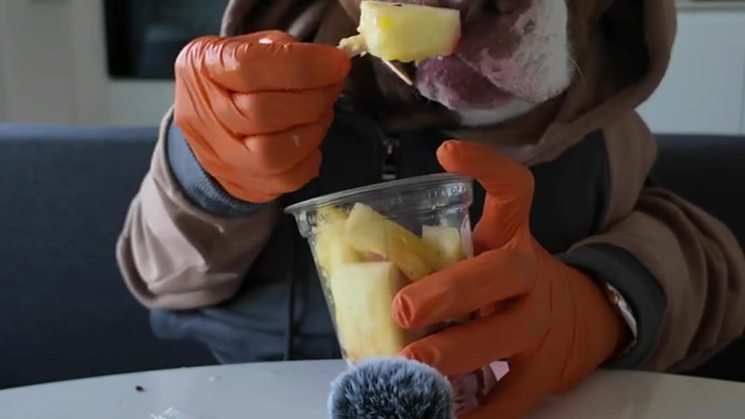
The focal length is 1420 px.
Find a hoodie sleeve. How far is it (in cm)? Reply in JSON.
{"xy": [188, 233], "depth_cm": 88.8}
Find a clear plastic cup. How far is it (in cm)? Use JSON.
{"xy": [388, 261], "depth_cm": 69.0}
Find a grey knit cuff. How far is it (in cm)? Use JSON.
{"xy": [632, 293], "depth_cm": 85.0}
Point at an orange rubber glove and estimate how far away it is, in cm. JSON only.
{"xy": [258, 109], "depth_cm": 72.7}
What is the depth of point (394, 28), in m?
0.694
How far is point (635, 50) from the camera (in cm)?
95.6
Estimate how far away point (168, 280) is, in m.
0.936
